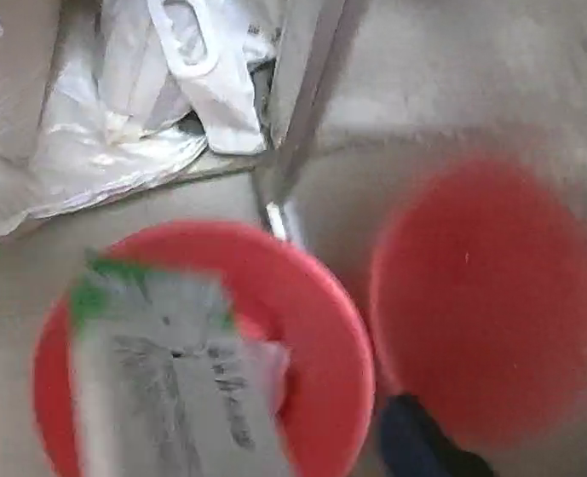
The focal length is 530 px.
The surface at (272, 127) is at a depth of 37.8 centimetres.
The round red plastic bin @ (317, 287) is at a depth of 32.2 centimetres.
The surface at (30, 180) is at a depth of 39.8 centimetres.
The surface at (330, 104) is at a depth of 28.3 centimetres.
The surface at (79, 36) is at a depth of 39.4 centimetres.
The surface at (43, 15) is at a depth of 31.5 centimetres.
